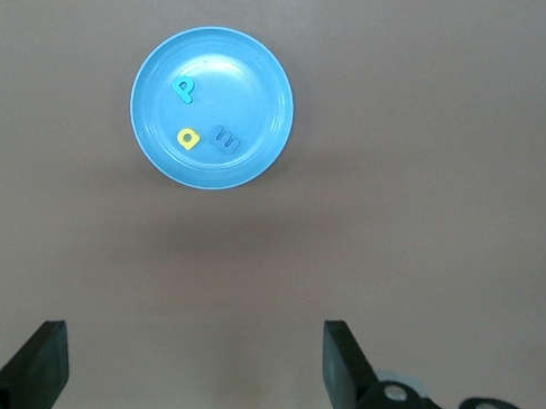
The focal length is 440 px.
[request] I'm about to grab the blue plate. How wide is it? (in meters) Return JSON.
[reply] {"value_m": 0.197}
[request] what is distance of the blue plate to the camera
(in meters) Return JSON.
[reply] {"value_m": 0.537}
